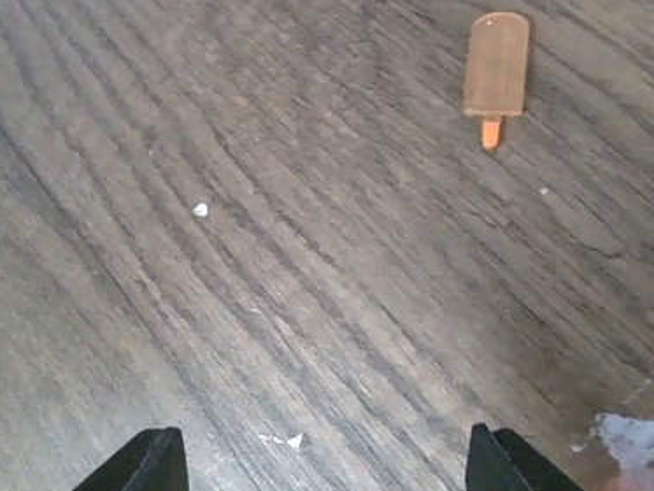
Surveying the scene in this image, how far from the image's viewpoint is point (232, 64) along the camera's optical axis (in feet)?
0.646

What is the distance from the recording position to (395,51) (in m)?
0.183

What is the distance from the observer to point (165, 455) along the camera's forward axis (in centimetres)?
8.5

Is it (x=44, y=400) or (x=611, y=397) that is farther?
(x=44, y=400)

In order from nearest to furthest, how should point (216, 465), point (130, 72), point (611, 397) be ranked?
point (611, 397)
point (216, 465)
point (130, 72)

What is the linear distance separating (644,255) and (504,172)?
0.123 feet

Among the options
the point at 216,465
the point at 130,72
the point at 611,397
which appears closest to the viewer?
the point at 611,397

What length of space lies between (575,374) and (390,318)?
0.149 feet

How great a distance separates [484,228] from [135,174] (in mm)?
102

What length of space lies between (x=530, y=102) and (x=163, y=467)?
0.128 metres

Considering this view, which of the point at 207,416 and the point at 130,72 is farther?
the point at 130,72

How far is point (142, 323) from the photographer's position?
7.63 inches

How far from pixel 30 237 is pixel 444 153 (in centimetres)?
12.8

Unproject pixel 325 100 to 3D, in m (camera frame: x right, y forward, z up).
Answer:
(-0.001, 0.187, 0.040)

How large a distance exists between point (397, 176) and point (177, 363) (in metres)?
0.079

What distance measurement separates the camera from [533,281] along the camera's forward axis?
165 millimetres

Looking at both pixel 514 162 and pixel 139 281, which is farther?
pixel 139 281

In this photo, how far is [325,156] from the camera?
18.5 cm

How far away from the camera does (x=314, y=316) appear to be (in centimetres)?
17.9

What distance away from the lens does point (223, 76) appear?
7.76 inches

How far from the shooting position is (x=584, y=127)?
0.166m

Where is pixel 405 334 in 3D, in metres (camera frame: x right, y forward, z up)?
(0.020, 0.172, -0.022)

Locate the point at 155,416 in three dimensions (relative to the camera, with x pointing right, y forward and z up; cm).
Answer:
(-4.7, 18.9, -4.7)
